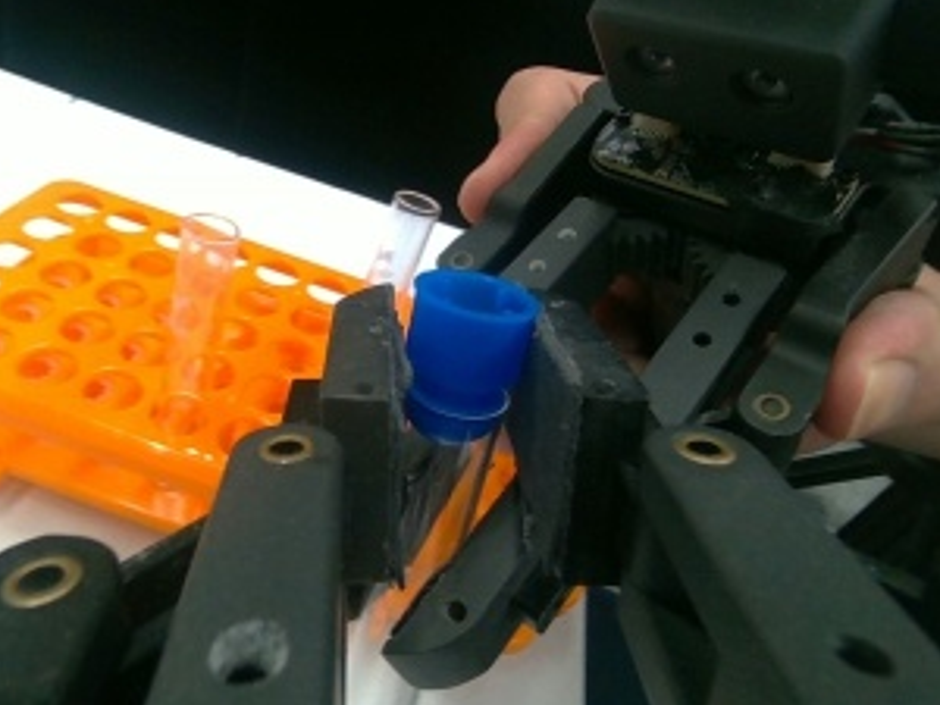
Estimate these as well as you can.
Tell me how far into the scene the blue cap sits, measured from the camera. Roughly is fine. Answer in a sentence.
In this image, the depth of the blue cap is roughly 0.09 m.
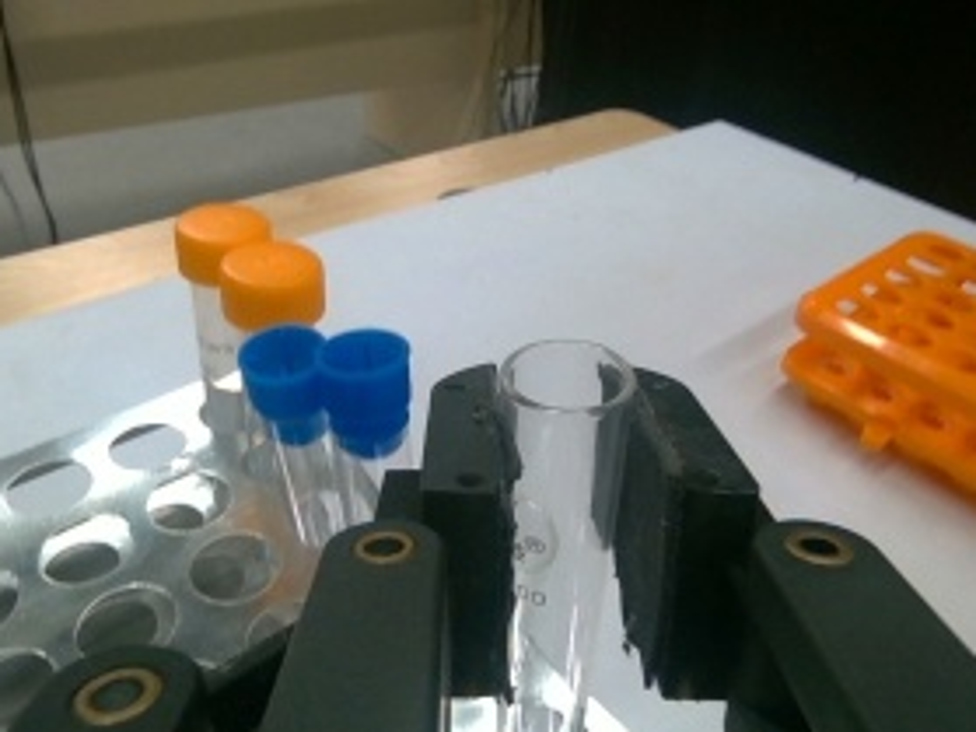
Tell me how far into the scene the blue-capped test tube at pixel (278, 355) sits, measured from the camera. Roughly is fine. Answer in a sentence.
In this image, the depth of the blue-capped test tube at pixel (278, 355) is roughly 0.14 m.
